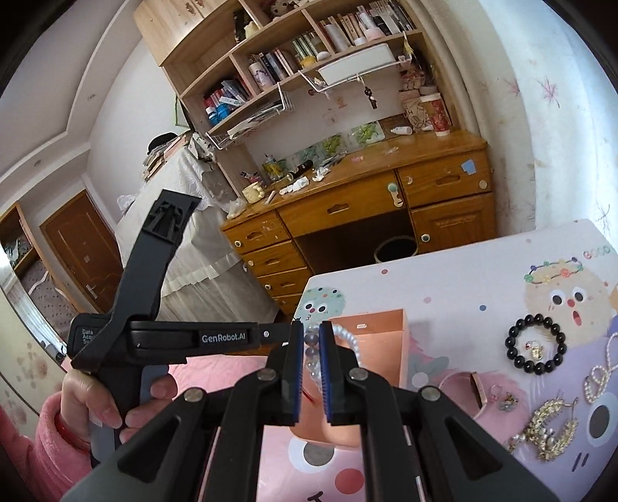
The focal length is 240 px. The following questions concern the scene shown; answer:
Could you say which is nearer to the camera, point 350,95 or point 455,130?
point 455,130

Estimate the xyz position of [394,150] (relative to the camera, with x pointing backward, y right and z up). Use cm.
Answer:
(-78.7, 32.4, 44.1)

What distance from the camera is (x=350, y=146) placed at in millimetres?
1173

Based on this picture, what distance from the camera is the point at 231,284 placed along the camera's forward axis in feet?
4.059

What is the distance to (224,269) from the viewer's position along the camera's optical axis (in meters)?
1.208

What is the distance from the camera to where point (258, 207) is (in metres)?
1.001

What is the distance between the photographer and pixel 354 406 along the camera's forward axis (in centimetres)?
6.7

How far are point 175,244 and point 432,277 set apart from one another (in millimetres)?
369

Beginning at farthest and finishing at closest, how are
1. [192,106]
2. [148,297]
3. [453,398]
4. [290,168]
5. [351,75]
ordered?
1. [290,168]
2. [192,106]
3. [351,75]
4. [453,398]
5. [148,297]

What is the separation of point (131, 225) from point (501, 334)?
218.7 cm

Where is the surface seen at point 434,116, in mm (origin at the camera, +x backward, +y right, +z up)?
(-681, 477, 573)

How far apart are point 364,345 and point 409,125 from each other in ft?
3.641

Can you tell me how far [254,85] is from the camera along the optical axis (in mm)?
834

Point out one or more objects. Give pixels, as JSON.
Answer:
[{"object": "gold chain", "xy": [545, 433]}, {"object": "pearl strand", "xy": [598, 379]}, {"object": "pearl bracelet", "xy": [347, 340]}]

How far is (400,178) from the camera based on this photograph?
27.86 inches

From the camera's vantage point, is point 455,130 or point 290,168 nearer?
point 455,130

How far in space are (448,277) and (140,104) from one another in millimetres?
2323

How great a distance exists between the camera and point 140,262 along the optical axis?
0.358 ft
